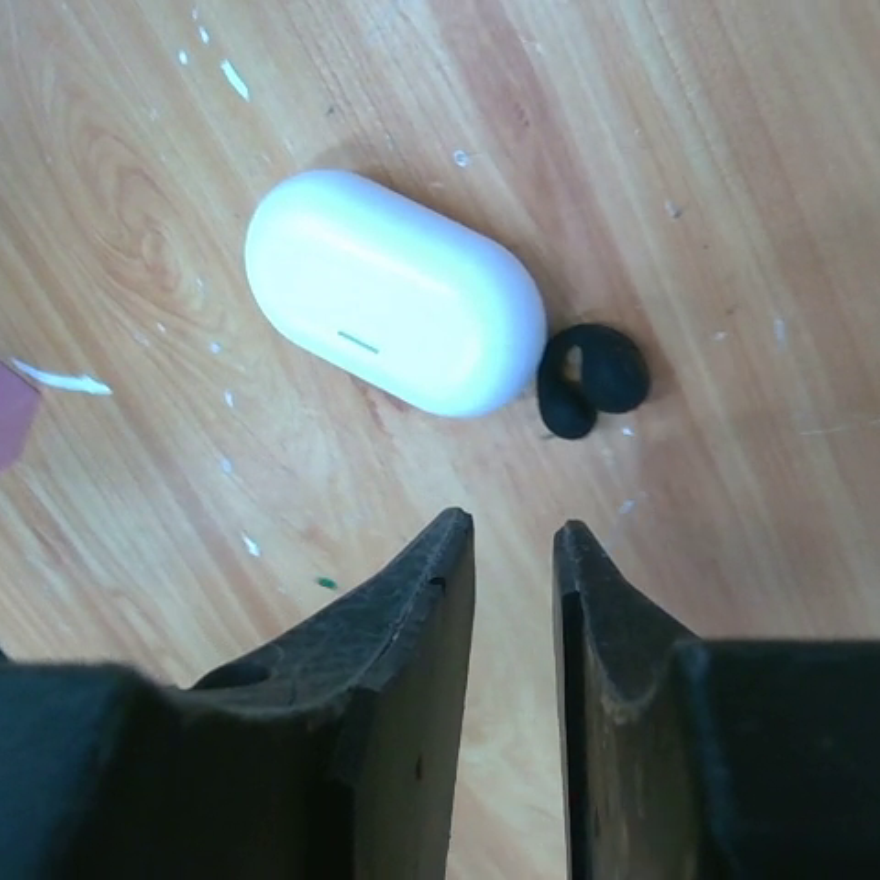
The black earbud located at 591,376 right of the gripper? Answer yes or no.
Yes
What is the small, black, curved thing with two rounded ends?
An earbud, apparently a clip-on type
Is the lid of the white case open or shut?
Shut
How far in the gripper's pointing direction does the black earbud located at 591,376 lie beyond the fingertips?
Looks like 3.3 centimetres.
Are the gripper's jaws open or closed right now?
Open
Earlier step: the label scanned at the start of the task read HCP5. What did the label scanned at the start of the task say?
The label scanned at the start read HCP5.
